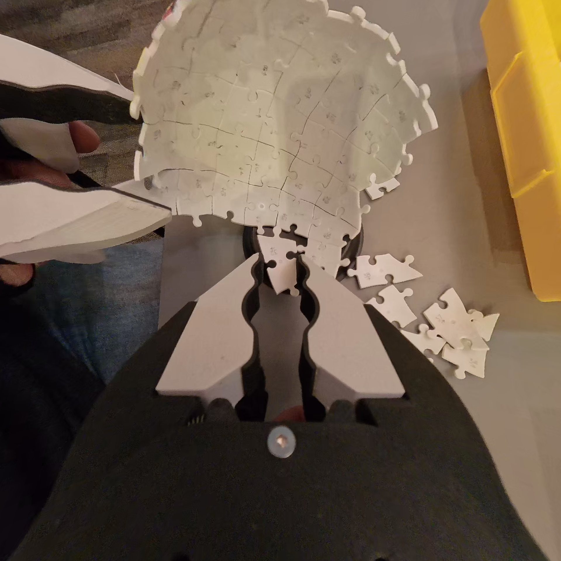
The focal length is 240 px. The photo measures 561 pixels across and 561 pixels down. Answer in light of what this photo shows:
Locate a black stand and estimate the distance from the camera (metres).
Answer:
(353, 242), 0.166 metres

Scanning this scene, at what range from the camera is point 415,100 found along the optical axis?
3.66 inches

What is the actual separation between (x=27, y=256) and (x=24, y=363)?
0.161 metres

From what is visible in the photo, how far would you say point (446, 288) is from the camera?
156 millimetres

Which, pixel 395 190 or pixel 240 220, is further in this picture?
pixel 395 190

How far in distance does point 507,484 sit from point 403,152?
0.186 metres

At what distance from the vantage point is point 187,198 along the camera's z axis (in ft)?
0.425

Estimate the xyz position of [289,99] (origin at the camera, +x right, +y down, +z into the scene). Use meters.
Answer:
(0.004, -0.083, 0.108)

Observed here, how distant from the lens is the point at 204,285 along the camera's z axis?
0.604 feet

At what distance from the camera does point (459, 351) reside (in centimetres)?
14.5

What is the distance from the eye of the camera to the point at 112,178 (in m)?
1.124

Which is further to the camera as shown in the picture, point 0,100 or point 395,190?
point 395,190

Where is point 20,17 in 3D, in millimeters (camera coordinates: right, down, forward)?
(-1674, -1693, 1516)

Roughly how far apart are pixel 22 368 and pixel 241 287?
20.3cm

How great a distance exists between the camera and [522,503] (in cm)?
12.7

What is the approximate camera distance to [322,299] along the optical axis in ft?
0.318

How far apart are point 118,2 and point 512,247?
2332 mm
